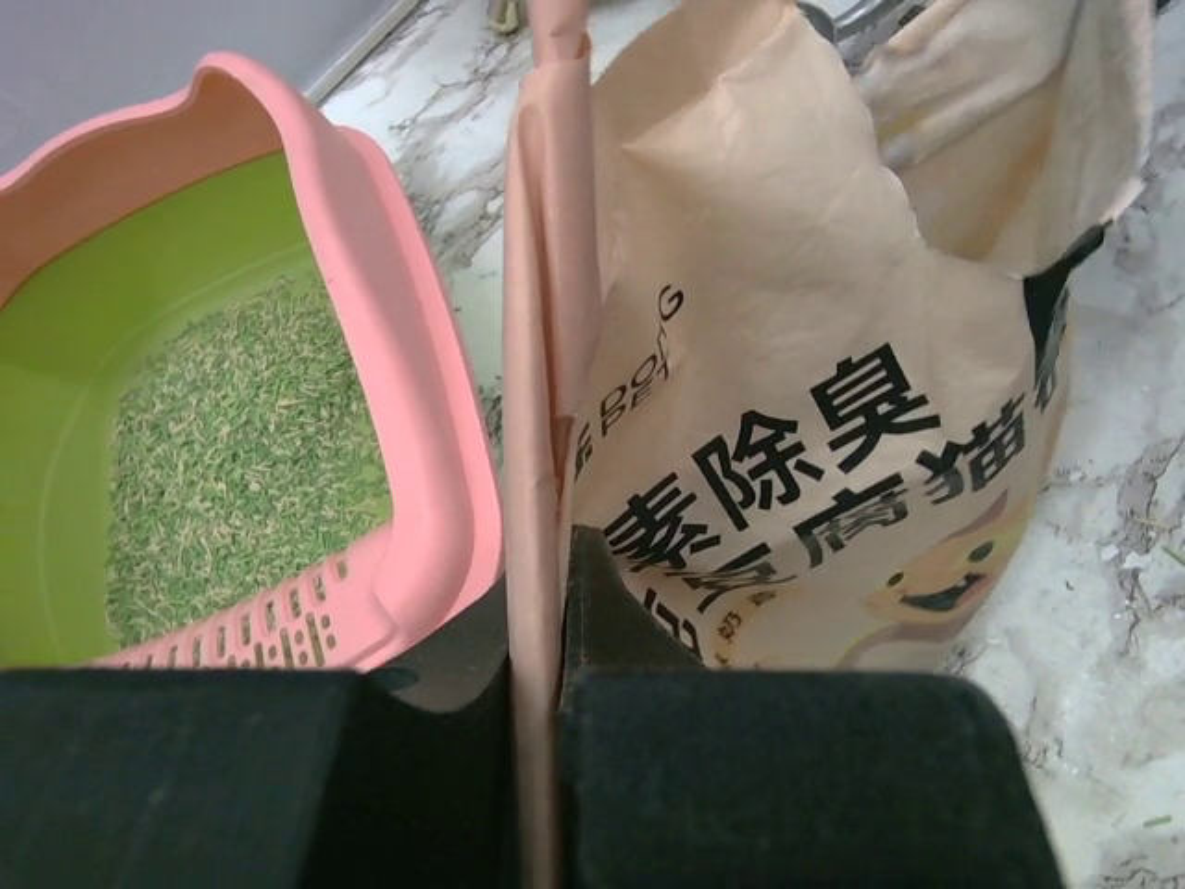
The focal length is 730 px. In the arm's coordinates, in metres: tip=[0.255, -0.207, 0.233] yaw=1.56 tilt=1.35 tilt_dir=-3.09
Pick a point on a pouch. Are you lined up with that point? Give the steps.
Pouch: at (815, 426)
Going straight down, the gripper lands at: (695, 697)
Gap right in the image ≈ 0.055 m
Gap up in the image ≈ 0.028 m
Image right, in the arm's axes = (cos(yaw), sin(yaw)) = (cos(1.56), sin(1.56)) = (0.011, 1.000)
Image up, in the arm's axes = (-sin(yaw), cos(yaw)) = (-1.000, 0.011)
Move = gap right * image right + gap up * image up = 0.055 * (0.011, 1.000) + 0.028 * (-1.000, 0.011) = (-0.027, 0.055) m
New position = tip + move = (0.255, -0.207) + (-0.027, 0.055) = (0.228, -0.152) m
Distance to move = sqrt((-0.027)^2 + 0.055^2) = 0.061 m
Lined up (within 0.02 m)? 0.061 >= 0.02, so no
